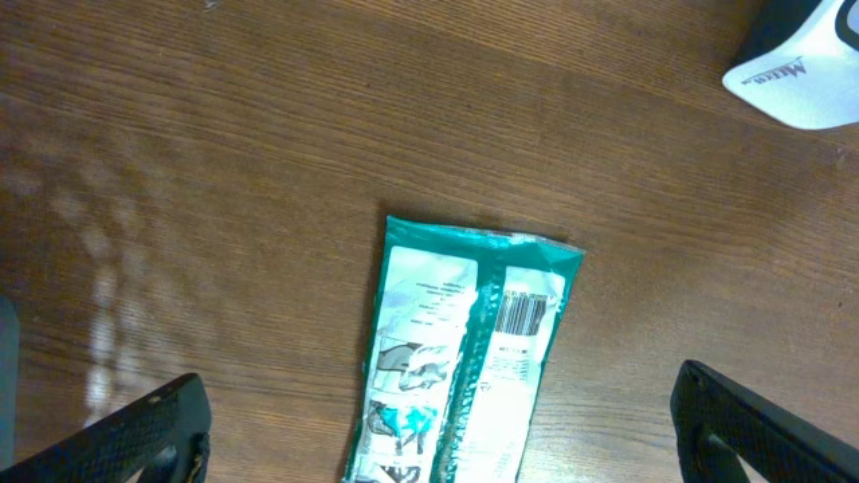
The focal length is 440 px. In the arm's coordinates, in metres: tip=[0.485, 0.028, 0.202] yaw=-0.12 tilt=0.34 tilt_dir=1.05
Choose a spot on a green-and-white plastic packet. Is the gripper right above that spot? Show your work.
Green-and-white plastic packet: pixel (475, 283)
Spot straight below the gripper: (390, 251)
Offset right in the picture ~ 0.057 m
Offset up in the picture ~ -0.023 m
Picture right, in the arm's axes = (cos(yaw), sin(yaw)) = (cos(-0.12), sin(-0.12)) = (0.993, -0.120)
Picture up, in the arm's axes = (-sin(yaw), cos(yaw)) = (0.120, 0.993)
Move = offset right * picture right + offset up * picture up = 0.057 * (0.993, -0.120) + (-0.023) * (0.120, 0.993) = (0.054, -0.030) m
New position = tip + move = (0.485, 0.028) + (0.054, -0.030) = (0.539, -0.002) m
Length of the move = sqrt(0.054**2 + (-0.030)**2) = 0.062 m
Lined up (within 0.02 m)? 0.062 >= 0.02, so no
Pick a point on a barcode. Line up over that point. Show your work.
Barcode: pixel (524, 306)
Spot straight below the gripper: (390, 251)
Offset right in the picture ~ 0.094 m
Offset up in the picture ~ -0.041 m
Picture right, in the arm's axes = (cos(yaw), sin(yaw)) = (cos(-0.12), sin(-0.12)) = (0.993, -0.120)
Picture up, in the arm's axes = (-sin(yaw), cos(yaw)) = (0.120, 0.993)
Move = offset right * picture right + offset up * picture up = 0.094 * (0.993, -0.120) + (-0.041) * (0.120, 0.993) = (0.088, -0.052) m
New position = tip + move = (0.485, 0.028) + (0.088, -0.052) = (0.573, -0.024) m
Length of the move = sqrt(0.088**2 + (-0.052)**2) = 0.102 m
Lined up already (within 0.02 m)? 0.102 >= 0.02, so no
